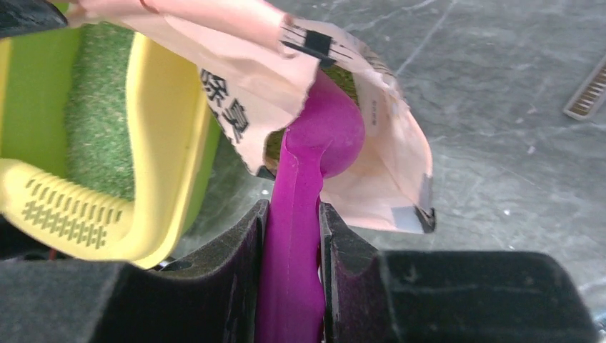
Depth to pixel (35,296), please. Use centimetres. Roughly 3.2 cm.
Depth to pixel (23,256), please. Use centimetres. Roughly 41.9 cm.
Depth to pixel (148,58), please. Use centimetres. Roughly 25.0 cm.
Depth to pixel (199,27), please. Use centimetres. Roughly 14.1 cm.
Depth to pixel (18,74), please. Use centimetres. Roughly 38.1 cm.
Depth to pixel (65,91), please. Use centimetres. Roughly 43.1 cm.
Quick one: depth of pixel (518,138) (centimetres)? About 31.3 cm from the camera.
